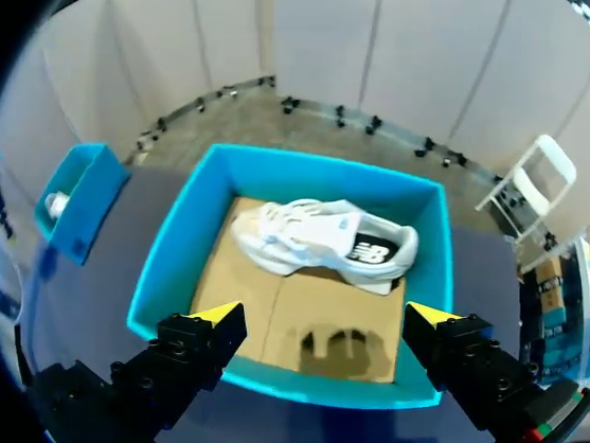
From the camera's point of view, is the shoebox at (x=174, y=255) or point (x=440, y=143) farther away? Comparing how far point (x=440, y=143) and the shoebox at (x=174, y=255) are from the camera, the farther is point (x=440, y=143).
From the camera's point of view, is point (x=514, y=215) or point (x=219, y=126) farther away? Comparing how far point (x=219, y=126) and point (x=514, y=215) are from the camera, the farther is point (x=219, y=126).
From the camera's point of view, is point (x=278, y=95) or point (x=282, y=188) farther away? Comparing how far point (x=282, y=188) and point (x=278, y=95) are from the camera, the farther is point (x=278, y=95).
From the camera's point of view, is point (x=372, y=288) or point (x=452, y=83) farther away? Comparing how far point (x=452, y=83) and point (x=372, y=288) are from the camera, the farther is point (x=452, y=83).
